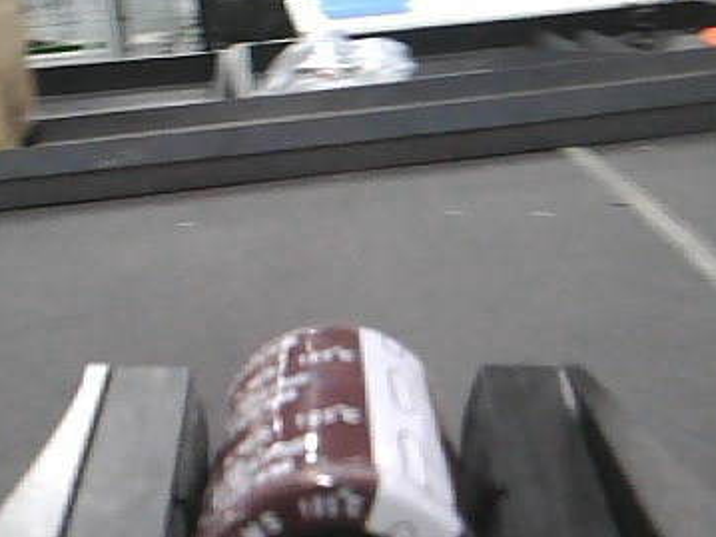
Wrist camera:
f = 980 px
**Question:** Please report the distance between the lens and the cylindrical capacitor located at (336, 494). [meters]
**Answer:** 0.094

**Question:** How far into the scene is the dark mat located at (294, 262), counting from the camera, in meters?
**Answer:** 0.975

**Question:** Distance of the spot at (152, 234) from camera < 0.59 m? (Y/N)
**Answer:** N

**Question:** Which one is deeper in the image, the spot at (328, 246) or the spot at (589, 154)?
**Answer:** spot at (589, 154)

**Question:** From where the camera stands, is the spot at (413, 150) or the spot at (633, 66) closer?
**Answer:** spot at (413, 150)

